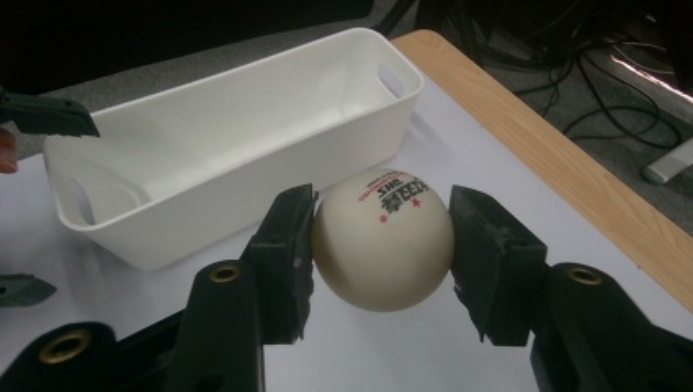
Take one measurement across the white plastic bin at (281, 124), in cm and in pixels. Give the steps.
Physical size ≈ 25.9 cm
Edges: (57, 212), (416, 95)
Size in the image = √((416 − 57)² + (212 − 95)²) = 378 px
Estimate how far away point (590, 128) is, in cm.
129.5
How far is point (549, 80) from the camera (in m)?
1.423
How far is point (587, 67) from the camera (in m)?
1.480
